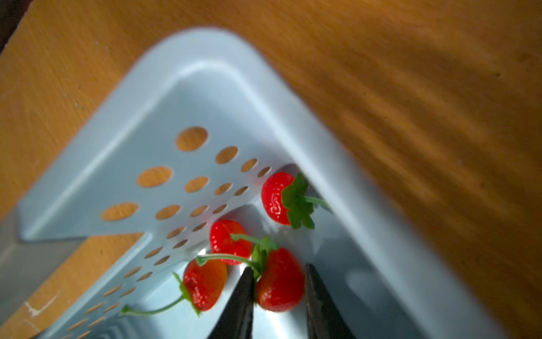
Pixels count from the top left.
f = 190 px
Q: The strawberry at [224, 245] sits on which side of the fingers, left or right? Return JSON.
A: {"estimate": "left"}
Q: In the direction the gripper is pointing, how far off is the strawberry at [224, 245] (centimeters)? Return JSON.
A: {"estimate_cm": 0.8}
